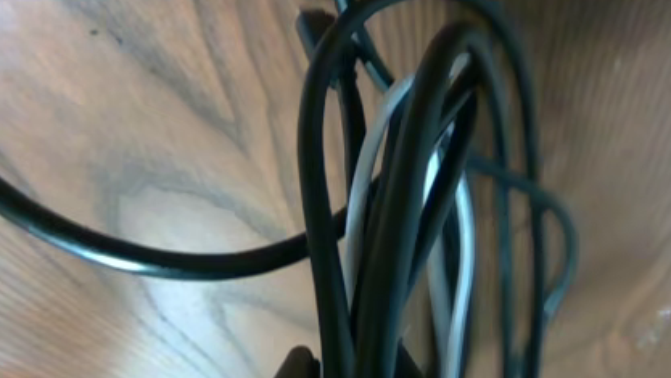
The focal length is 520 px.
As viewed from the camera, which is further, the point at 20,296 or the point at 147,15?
the point at 20,296

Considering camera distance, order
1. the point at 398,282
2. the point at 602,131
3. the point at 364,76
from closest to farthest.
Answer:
the point at 398,282 < the point at 364,76 < the point at 602,131

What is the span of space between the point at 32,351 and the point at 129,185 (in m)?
0.149

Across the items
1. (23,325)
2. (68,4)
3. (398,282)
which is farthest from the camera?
(23,325)

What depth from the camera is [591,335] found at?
1.255ft

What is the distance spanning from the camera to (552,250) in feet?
0.876

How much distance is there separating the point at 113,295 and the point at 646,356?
1.449 ft

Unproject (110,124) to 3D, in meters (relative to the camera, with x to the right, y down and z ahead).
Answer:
(-0.069, -0.020, 0.160)

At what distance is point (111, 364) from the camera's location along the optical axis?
299mm

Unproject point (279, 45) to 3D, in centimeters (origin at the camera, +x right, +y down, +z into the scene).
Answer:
(-1.6, -4.0, 14.6)

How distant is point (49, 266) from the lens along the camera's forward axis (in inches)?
8.41

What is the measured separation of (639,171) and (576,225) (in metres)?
0.041

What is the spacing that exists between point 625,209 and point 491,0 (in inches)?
6.00

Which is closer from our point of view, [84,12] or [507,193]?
[84,12]

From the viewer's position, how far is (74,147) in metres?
0.166

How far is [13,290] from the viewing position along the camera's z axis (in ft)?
0.733

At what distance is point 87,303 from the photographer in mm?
241

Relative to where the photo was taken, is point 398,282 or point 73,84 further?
point 73,84

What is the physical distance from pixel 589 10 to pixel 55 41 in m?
0.148

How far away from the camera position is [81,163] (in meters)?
0.172

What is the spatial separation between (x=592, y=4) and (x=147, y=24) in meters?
0.125

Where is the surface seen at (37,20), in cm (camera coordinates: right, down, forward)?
(-7.4, -4.2, 13.0)

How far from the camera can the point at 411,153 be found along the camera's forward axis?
0.076m
